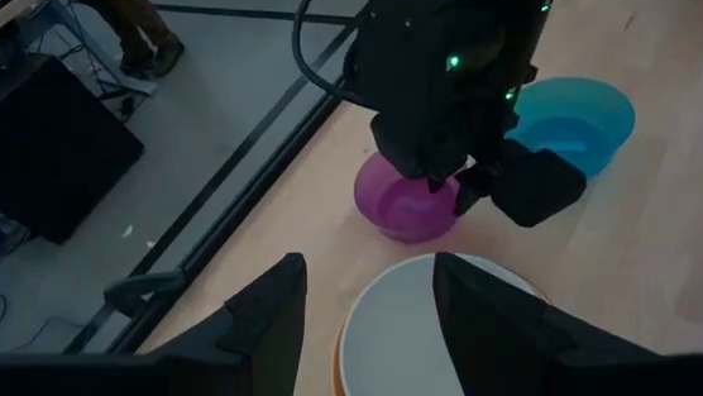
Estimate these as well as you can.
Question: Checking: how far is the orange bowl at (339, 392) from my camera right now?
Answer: ~29.6 centimeters

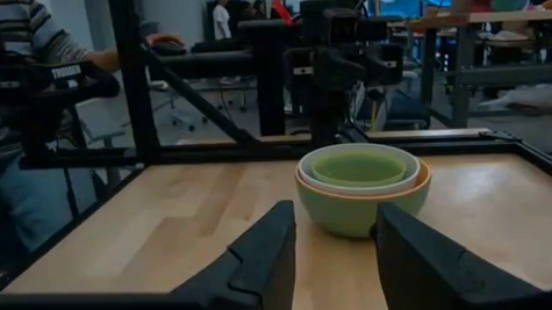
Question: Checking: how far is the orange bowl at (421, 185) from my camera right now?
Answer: ~43.9 centimeters

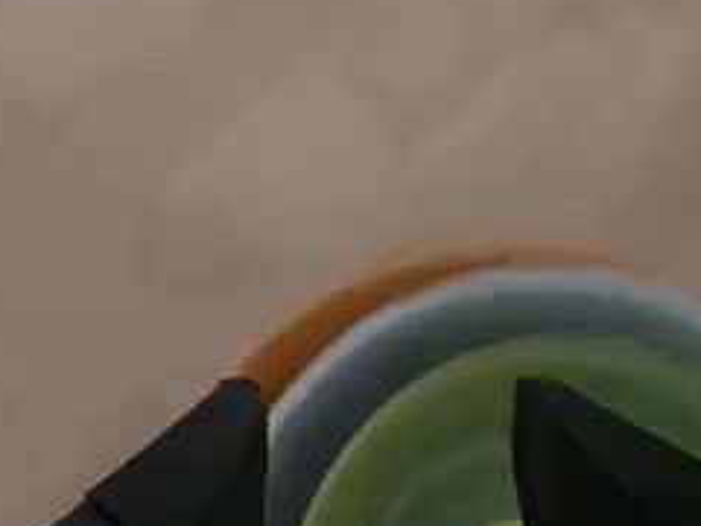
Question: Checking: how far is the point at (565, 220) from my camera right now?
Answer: ~29.3 centimeters

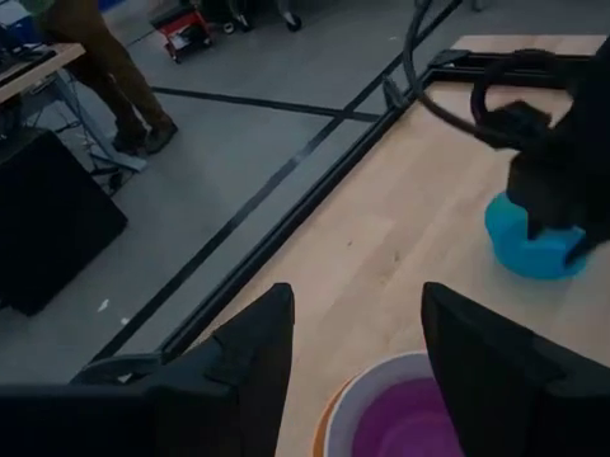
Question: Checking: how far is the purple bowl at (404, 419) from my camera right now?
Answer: ~33.4 centimeters

